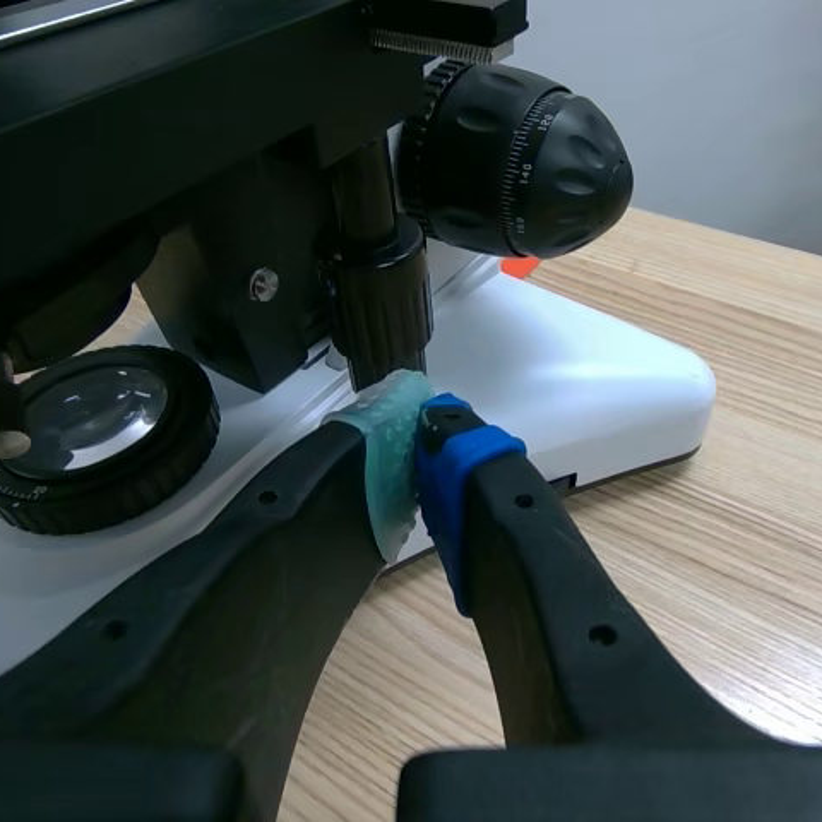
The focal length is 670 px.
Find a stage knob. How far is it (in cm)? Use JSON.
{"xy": [379, 291], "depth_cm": 16.0}
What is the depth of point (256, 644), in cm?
8.1
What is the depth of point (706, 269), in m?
0.381
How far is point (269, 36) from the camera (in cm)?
10.7
